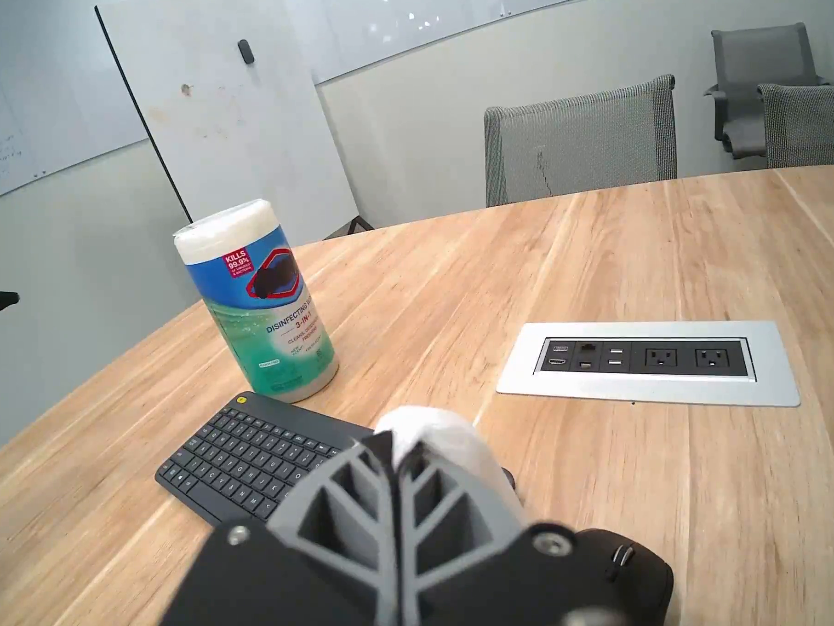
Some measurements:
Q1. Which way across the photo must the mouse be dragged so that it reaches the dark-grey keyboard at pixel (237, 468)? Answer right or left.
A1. left

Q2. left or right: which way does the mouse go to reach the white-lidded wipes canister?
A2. left

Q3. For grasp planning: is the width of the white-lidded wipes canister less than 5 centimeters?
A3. no

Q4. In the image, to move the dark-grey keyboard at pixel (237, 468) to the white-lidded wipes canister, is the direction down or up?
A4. up

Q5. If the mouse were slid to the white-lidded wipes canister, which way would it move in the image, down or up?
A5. up

